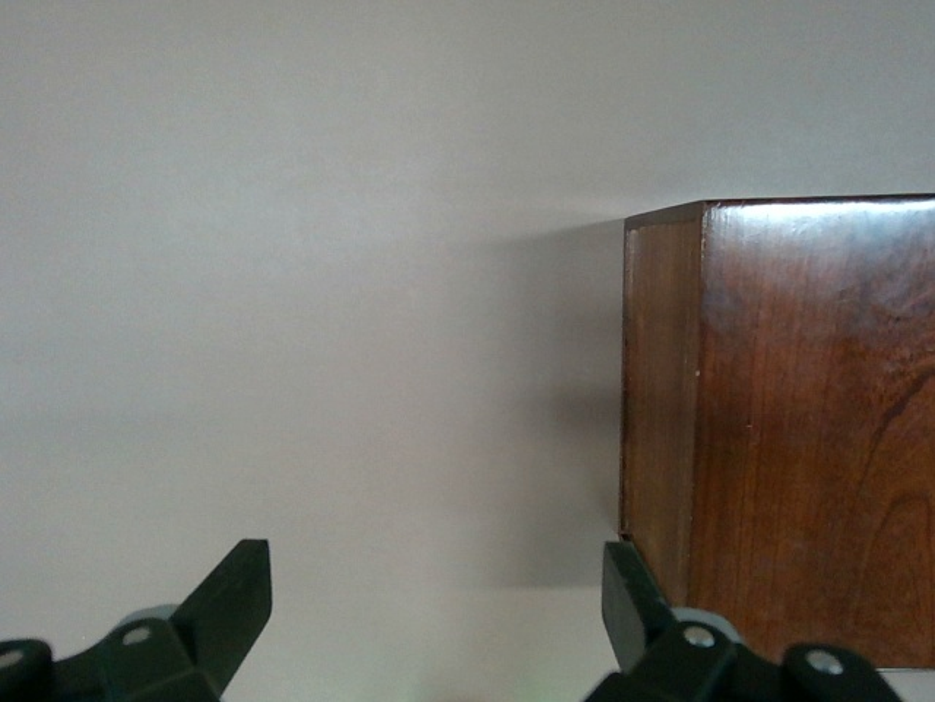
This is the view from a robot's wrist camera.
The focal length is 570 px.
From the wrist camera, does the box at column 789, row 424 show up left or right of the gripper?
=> I'd say right.
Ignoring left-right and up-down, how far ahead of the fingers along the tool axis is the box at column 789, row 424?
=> Approx. 22.2 cm.
